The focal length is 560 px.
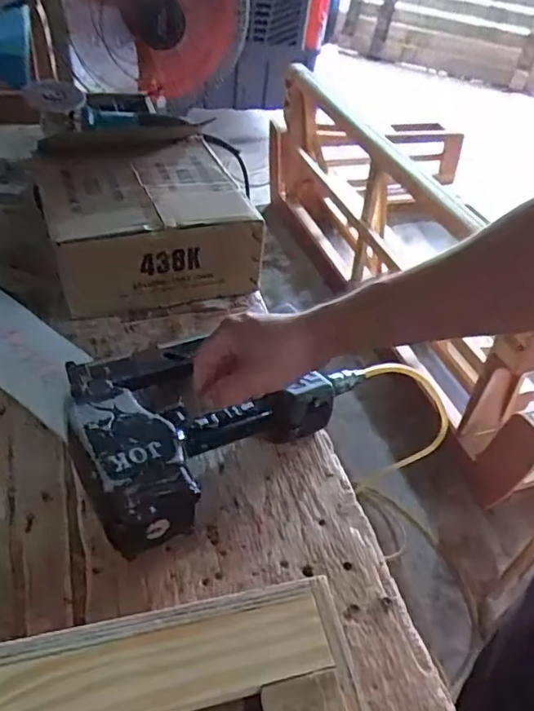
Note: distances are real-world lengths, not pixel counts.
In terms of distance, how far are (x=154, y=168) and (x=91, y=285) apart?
0.19 metres

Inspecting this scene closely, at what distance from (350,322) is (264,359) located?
0.231 feet

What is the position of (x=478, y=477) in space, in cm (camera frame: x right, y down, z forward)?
(51.7, 29.9, 137.9)

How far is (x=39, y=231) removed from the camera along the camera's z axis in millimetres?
782

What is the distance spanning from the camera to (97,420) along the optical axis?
47.2cm

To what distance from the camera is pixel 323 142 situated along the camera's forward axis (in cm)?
237.6

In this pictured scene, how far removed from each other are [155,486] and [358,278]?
5.143 feet

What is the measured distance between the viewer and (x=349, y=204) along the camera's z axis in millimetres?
2500

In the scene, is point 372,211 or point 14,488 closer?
point 14,488

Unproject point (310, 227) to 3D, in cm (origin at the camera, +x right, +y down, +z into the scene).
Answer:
(17.2, -50.3, 221.5)

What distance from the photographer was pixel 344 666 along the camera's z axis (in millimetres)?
335

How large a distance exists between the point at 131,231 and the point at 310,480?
0.32 metres

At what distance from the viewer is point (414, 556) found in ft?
4.30

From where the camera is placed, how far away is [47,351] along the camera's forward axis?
612 millimetres

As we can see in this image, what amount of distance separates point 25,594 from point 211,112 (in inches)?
99.69

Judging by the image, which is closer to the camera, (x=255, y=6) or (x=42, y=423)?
(x=42, y=423)

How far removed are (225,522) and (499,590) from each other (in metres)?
0.97

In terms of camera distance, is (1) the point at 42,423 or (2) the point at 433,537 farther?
(2) the point at 433,537

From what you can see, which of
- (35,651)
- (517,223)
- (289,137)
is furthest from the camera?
(289,137)

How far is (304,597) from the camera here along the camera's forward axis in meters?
0.36

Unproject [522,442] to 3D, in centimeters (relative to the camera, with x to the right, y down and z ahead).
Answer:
(61.2, 20.8, 134.5)

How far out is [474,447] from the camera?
55.84 inches

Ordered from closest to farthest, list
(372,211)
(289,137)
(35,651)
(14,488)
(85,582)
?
(35,651) → (85,582) → (14,488) → (372,211) → (289,137)
